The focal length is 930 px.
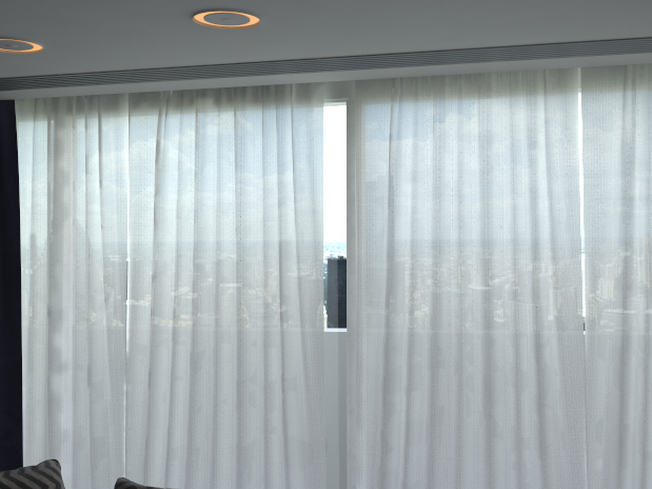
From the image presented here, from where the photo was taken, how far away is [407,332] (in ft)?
14.9

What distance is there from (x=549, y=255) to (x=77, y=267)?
2540 mm

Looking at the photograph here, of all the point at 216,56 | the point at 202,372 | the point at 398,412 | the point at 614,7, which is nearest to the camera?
the point at 614,7

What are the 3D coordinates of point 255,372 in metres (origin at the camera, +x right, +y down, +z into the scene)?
(-0.36, 0.66, 4.87)

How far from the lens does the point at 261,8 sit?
3.36 m

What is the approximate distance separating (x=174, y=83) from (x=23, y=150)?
1.11 meters

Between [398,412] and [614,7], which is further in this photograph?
[398,412]

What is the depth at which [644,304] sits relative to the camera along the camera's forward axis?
13.7 feet

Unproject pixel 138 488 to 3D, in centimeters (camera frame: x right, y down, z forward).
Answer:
(-83, 109, 429)

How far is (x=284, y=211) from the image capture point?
4782 millimetres

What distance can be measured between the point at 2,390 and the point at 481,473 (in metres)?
2.64

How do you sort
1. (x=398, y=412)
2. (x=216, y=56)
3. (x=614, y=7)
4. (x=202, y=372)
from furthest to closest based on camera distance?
1. (x=202, y=372)
2. (x=398, y=412)
3. (x=216, y=56)
4. (x=614, y=7)

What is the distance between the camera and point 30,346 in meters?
5.26

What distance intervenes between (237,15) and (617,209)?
1.99 metres

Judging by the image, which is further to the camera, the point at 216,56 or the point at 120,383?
the point at 120,383

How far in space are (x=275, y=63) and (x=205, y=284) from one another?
131 centimetres

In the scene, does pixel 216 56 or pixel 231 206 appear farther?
pixel 231 206

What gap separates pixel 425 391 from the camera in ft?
14.9

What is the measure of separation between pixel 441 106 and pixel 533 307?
3.48 feet

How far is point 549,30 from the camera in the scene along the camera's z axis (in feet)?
11.7

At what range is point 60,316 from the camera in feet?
17.1

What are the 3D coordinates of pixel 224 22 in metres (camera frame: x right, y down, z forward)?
(-0.38, -0.84, 3.53)

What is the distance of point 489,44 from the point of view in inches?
151
